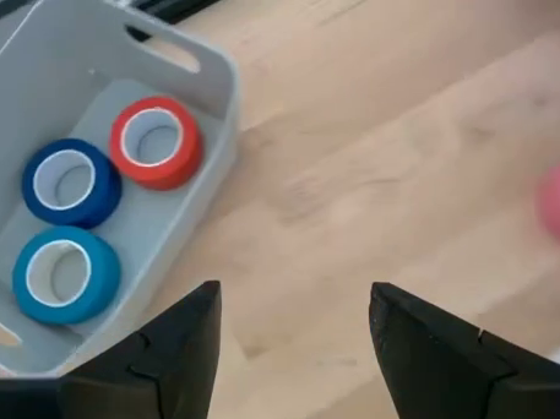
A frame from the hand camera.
To get to the white bin located at [71, 69], must the red tape roll located at [156, 112] move right or left in the picture?
left
so is the blue tape roll located at [60, 240] more than 50 cm from the fingertips in a straight line or what? Answer yes or no.
no
Considering only the vertical axis of the image, is the blue tape roll located at [60, 240] down or up from the white bin located at [71, 69]?
down
Moving forward 50 cm, would the gripper's fingertips go farther than the white bin located at [71, 69]? Answer yes or no.
yes
Can you tell me whether moving the gripper 9 cm forward would leave its fingertips short of the red tape roll located at [156, 112]? Answer yes or no.
yes
